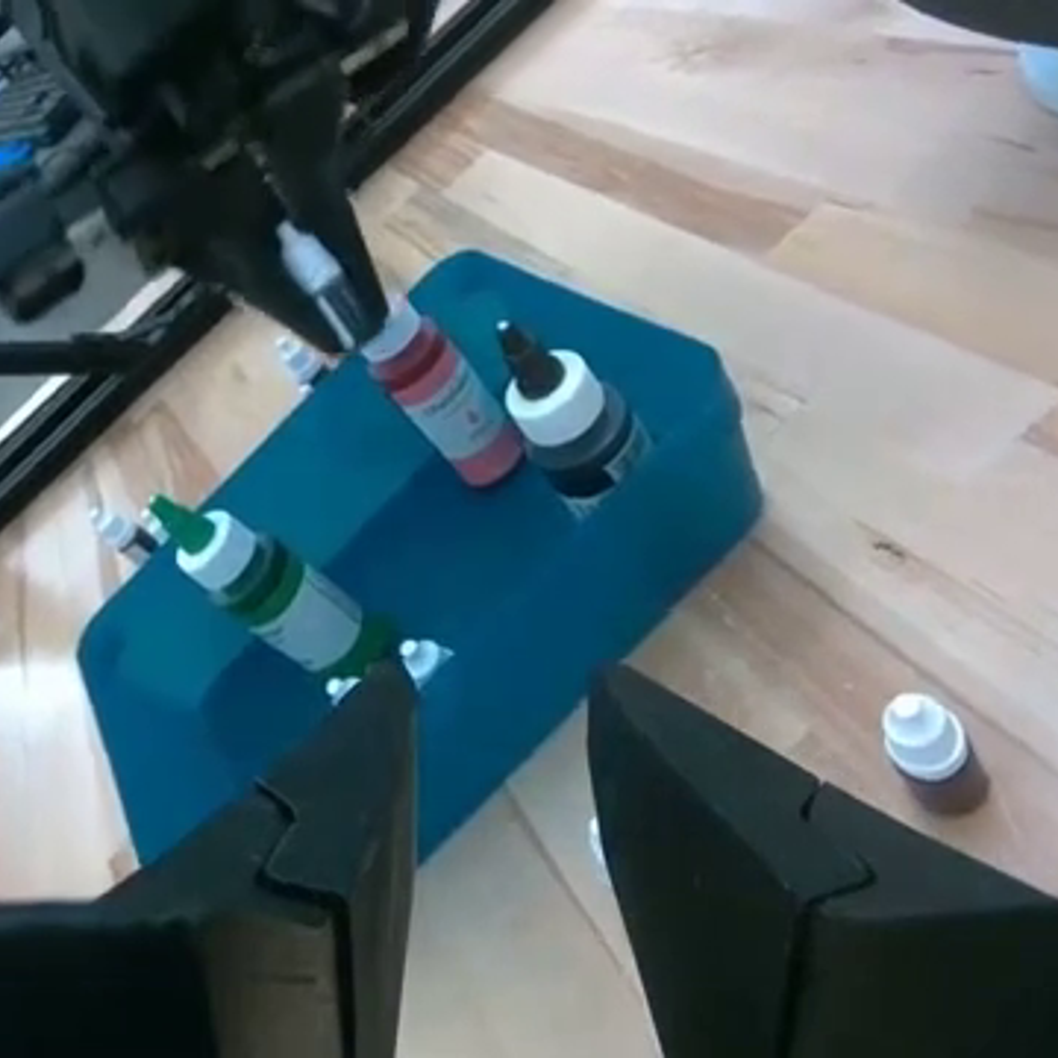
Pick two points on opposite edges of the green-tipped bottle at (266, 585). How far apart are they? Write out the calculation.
True size ≈ 3.0 cm
Endpoints: (243, 618), (290, 554)
Apparent size = √((290 - 243)² + (618 - 554)²) = 79 px
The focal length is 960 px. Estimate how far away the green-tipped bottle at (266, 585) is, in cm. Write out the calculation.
Depth = focal length · true size / apparent size = 960 · 3.0 / 79 = 36.5 cm
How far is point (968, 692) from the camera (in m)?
0.266
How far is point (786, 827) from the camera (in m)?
0.067
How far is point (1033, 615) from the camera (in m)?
0.267
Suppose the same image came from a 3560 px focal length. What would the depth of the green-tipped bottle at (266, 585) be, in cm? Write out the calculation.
Depth = focal length · true size / apparent size = 3560 · 3.0 / 79 = 135.2 cm
